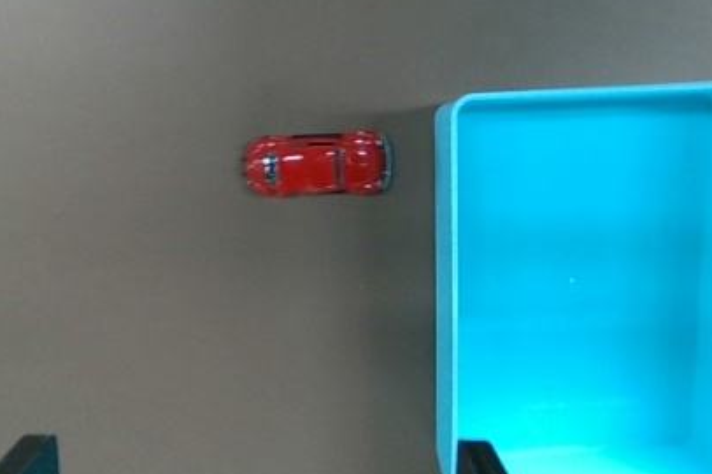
The blue box at x=625, y=227 would linger in the frame longest under a pan in which direction, left or right?
A. left
B. right
Answer: B
To come at the glossy red toy from its side facing away from the gripper, should you approach it from its right or left, in the camera's view?
A. left
B. right
Answer: B
